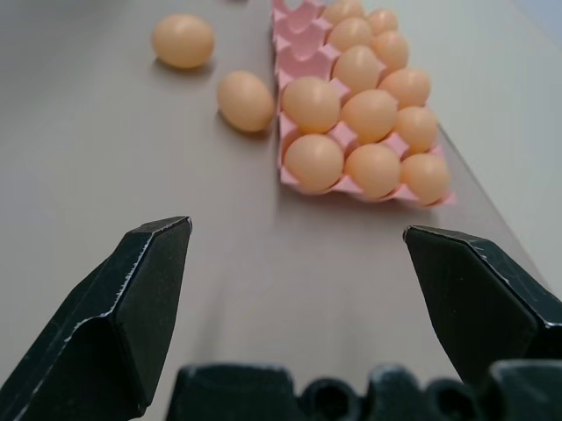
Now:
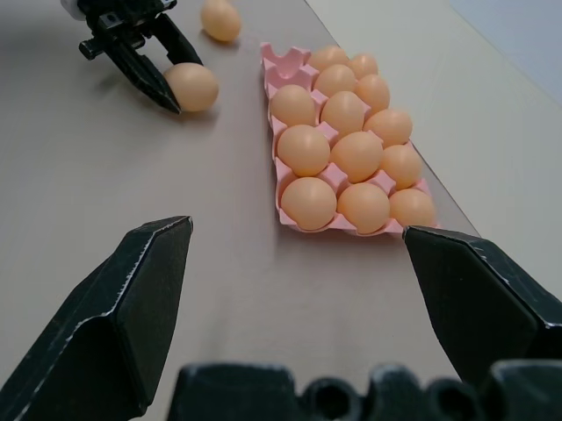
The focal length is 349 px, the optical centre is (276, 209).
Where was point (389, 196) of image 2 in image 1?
[401, 160]
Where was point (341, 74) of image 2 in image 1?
[356, 27]
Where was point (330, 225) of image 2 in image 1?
[335, 187]
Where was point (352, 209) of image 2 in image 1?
[360, 171]
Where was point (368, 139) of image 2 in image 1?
[382, 98]
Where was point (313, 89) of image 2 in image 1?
[325, 44]
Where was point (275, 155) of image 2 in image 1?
[280, 110]
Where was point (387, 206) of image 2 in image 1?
[398, 171]
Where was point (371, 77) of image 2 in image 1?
[390, 34]
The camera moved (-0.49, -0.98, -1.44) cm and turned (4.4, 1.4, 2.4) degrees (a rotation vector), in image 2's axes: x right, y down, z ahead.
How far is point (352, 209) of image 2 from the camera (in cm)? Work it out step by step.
Match in image 1: (360, 171)
Lens distortion: small
Corrected for the turn = (360, 171) rotated by (-4.4, -1.4, -2.4) degrees = (349, 195)
Parallax in y = 195 − 209 = -14 px
Pixels from centre = 195 − 209 = -14 px
Depth = (focal length × move down − pixels from centre × move ahead) / parallax = (349 × (-0.98) − (-14) × (-1.44)) / (-14) = (-342.02 − 20.16) / (-14) = -362.18 / (-14) = 25.9 cm
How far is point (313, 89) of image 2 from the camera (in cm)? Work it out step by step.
Match in image 1: (325, 44)
Lens distortion: small
Corrected for the turn = (325, 44) rotated by (-4.4, -1.4, -2.4) degrees = (309, 74)
Parallax in y = 74 − 89 = -15 px
Pixels from centre = 74 − 209 = -135 px
Depth = (focal length × move down − pixels from centre × move ahead) / parallax = (349 × (-0.98) − (-135) × (-1.44)) / (-15) = (-342.02 − 194.4) / (-15) = -536.42 / (-15) = 35.8 cm
